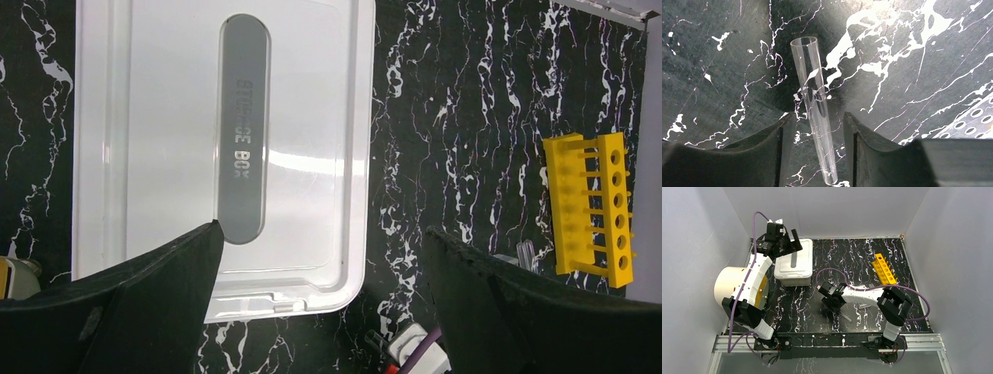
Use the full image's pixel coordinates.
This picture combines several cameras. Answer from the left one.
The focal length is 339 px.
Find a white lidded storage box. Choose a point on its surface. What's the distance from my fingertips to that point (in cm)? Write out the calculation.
Where the fingertips would meet: pixel (319, 230), depth: about 14.9 cm
White lidded storage box: pixel (156, 117), depth: about 22.8 cm
Ahead = object depth - fingertip depth = 22.8 - 14.9 = 7.9 cm
Right of the fingertips: about -11.2 cm
Down from the fingertips: about -6.7 cm
Straight-line distance = sqrt(ahead^2 + right^2 + down^2) = sqrt(7.9^2 + (-11.2)^2 + (-6.7)^2) = 15.3 cm
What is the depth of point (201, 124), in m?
0.24
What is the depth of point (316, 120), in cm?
26.7
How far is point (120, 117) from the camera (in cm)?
22.1
